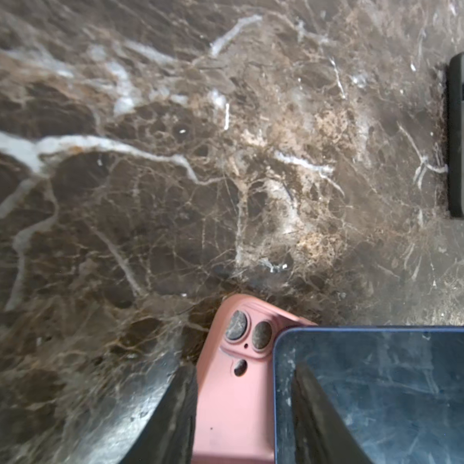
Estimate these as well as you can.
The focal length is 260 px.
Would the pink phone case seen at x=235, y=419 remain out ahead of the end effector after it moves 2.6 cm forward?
No.
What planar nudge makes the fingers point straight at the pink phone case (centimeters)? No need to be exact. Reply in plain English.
Needs 0 cm to the left and 4 cm down to point at the pink phone case.
